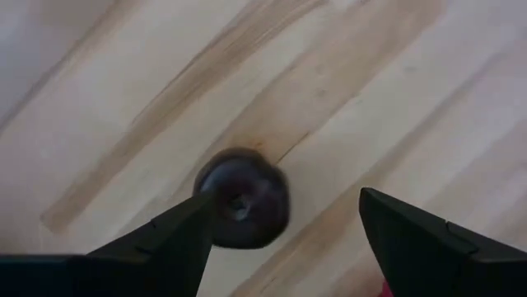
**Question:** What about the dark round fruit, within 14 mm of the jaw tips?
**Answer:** no

